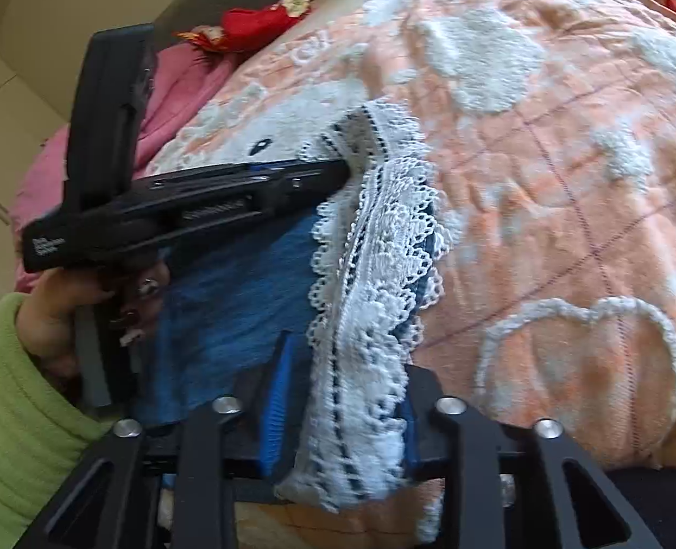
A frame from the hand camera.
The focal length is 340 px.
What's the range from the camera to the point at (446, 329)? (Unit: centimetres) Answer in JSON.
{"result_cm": 11.9}
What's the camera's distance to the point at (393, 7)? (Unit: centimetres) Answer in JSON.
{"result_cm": 37.1}
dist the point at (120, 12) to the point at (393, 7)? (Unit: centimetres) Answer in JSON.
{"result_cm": 244.2}
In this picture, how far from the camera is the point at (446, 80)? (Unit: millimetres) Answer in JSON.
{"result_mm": 184}
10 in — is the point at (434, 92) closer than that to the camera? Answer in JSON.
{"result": true}
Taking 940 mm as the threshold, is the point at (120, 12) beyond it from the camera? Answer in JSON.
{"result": true}
